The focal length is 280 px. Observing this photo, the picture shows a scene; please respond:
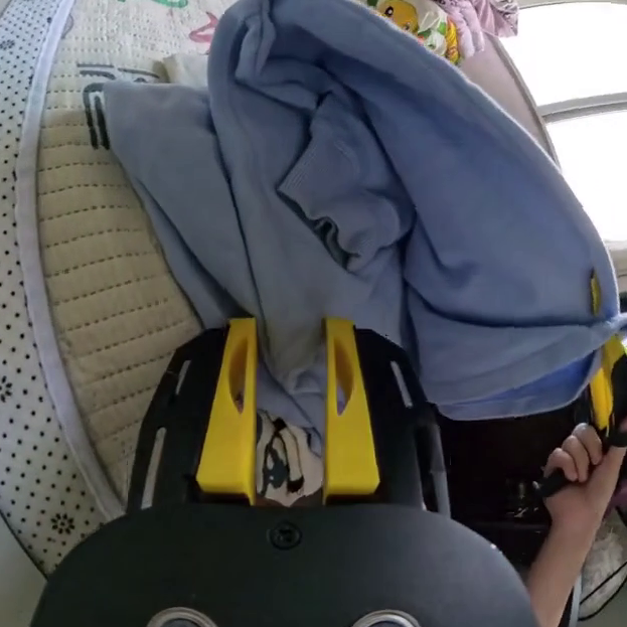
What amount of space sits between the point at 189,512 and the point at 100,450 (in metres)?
0.067

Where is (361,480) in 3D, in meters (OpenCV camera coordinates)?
(0.012, 0.040, 0.062)

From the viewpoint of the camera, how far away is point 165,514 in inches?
1.77

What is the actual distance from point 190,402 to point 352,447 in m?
0.049

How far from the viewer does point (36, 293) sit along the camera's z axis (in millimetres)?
70

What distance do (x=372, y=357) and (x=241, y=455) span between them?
0.055m

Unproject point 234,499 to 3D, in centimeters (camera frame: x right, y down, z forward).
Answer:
(-1.9, 4.6, 5.9)

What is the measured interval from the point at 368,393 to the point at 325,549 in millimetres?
49

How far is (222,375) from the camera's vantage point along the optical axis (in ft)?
0.287

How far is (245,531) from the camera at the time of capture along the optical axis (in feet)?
0.146

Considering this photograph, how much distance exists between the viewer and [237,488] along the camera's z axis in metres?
0.059

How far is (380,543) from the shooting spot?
0.044 metres

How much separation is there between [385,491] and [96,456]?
0.103 meters

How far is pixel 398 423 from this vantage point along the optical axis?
7.6 cm

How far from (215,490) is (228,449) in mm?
11

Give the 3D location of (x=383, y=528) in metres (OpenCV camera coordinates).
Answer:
(0.015, 0.043, 0.046)

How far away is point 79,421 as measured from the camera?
7.6 cm

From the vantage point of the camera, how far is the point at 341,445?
0.070 m
